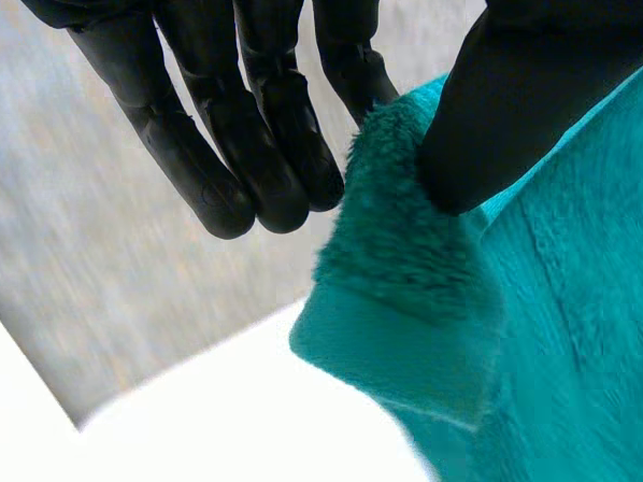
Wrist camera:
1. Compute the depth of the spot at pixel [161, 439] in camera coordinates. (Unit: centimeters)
~53.7 centimetres
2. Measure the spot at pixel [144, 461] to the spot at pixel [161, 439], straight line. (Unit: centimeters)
~3.2 centimetres
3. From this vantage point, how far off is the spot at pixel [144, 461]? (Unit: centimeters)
~51.0 centimetres
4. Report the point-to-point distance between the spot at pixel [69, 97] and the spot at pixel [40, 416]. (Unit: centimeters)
~45.6 centimetres
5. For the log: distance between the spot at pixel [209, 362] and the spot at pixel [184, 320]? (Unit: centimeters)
~8.4 centimetres
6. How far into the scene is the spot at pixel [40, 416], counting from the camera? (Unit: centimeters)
~60.2 centimetres
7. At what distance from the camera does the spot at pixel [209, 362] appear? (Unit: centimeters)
~68.0 centimetres
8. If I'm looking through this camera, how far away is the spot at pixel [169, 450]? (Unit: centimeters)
~51.0 centimetres
